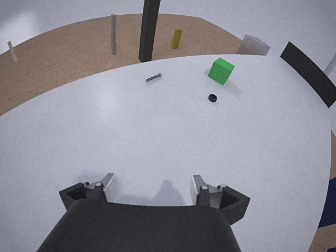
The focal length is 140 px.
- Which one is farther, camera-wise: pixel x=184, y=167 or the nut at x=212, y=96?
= nut at x=212, y=96
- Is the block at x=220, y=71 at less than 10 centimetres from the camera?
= nope
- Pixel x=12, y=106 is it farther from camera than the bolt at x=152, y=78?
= yep
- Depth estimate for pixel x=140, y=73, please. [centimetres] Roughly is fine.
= 30
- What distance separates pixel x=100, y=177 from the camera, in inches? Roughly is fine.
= 6
